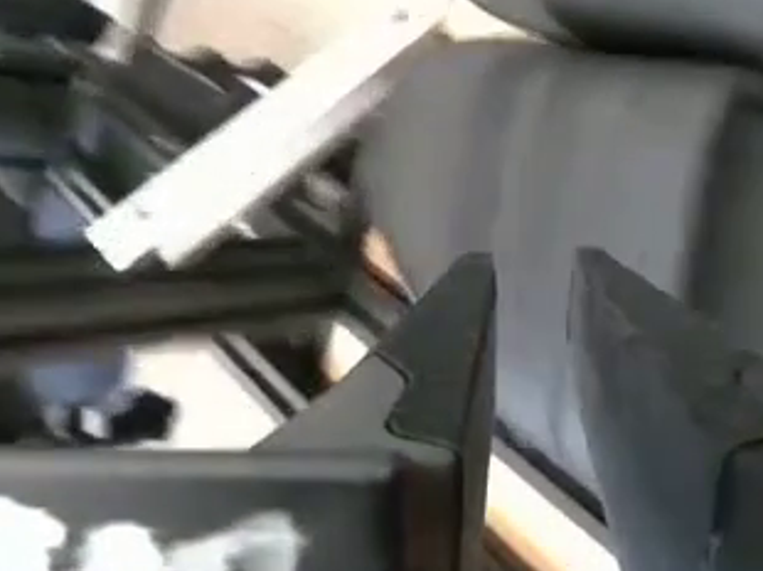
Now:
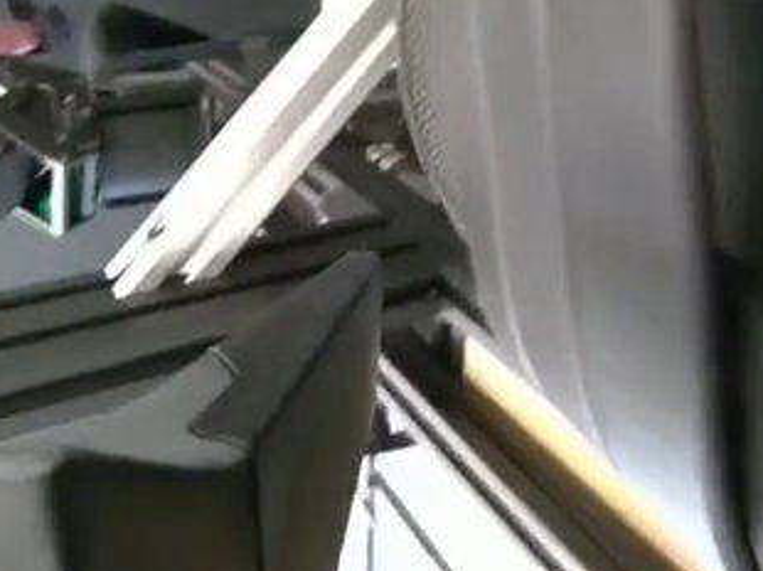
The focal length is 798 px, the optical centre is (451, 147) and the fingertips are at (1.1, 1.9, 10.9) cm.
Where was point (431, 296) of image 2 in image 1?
[333, 310]
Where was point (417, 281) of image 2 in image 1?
[321, 296]
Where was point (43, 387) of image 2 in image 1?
[18, 335]
